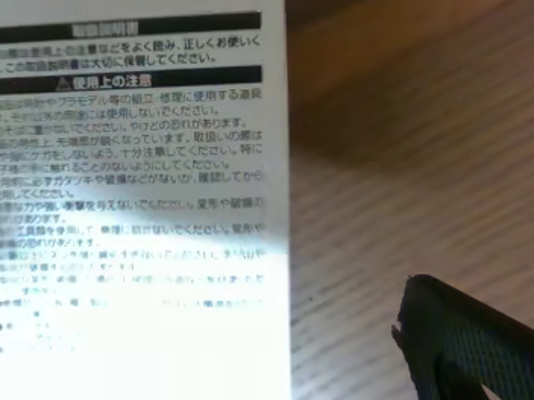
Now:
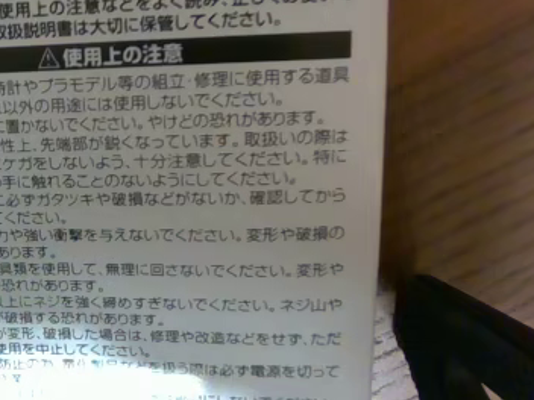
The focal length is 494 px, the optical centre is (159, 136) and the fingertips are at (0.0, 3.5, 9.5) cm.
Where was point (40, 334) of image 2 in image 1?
[53, 280]
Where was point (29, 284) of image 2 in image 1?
[47, 242]
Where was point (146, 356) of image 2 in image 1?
[129, 296]
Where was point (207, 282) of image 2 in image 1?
[171, 238]
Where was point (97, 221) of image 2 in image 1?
[95, 195]
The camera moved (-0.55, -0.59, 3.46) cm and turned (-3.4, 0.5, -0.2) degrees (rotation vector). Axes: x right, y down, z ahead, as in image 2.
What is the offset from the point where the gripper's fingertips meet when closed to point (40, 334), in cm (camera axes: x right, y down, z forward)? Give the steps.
In image 1: (53, 280)
Lens distortion: small
With the camera's turn undone = (53, 280) rotated by (3.4, -0.5, 0.2) degrees = (50, 249)
Shift in y = 249 - 334 = -85 px
Pixels from centre = 249 - 136 = 113 px
Depth = (focal length · move down - pixels from centre · move ahead) / shift = (494 · (-0.59) - 113 · 3.46) / (-85) = (-291.46 - 390.98) / (-85) = -682.44 / (-85) = 8.0 cm
Right of the camera = (x - centre x) · depth / focal length = (40 - 159) · 8.0 / 494 = -1.9 cm
Down from the camera = (y - centre y) · depth / focal length = (334 - 136) · 8.0 / 494 = 3.2 cm
Offset = (right, down, depth) - fingertips = (-1.9, 3.2, 8.0) - (0.0, 3.5, 9.5) = (-1.9, -0.3, -1.5) cm
Between the fingers? yes
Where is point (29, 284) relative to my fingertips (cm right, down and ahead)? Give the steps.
In image 1: (47, 242)
Lens distortion: small
With the camera's turn undone = (47, 242) rotated by (3.4, -0.5, 0.2) degrees = (43, 211)
Shift in y = 211 - 284 = -73 px
Pixels from centre = 211 - 136 = 75 px
Depth = (focal length · move down - pixels from centre · move ahead) / shift = (494 · (-0.59) - 75 · 3.46) / (-73) = (-291.46 - 259.5) / (-73) = -550.96 / (-73) = 7.5 cm
Right of the camera = (x - centre x) · depth / focal length = (29 - 159) · 7.5 / 494 = -2.0 cm
Down from the camera = (y - centre y) · depth / focal length = (284 - 136) · 7.5 / 494 = 2.2 cm
Offset = (right, down, depth) - fingertips = (-2.0, 2.2, 7.5) - (0.0, 3.5, 9.5) = (-2.0, -1.3, -2.0) cm
Between the fingers? no
